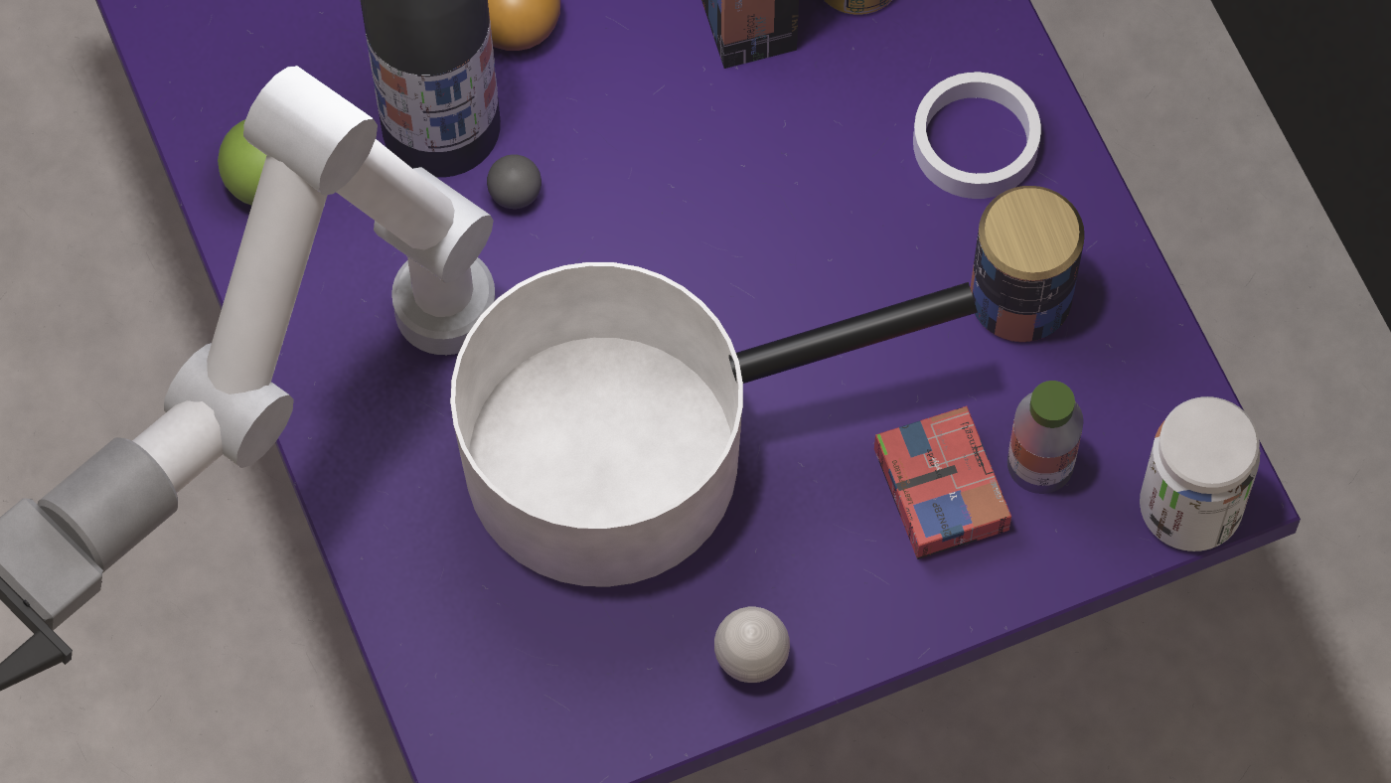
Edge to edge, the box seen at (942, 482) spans 7 centimeters.
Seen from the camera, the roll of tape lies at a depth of 285 centimeters.
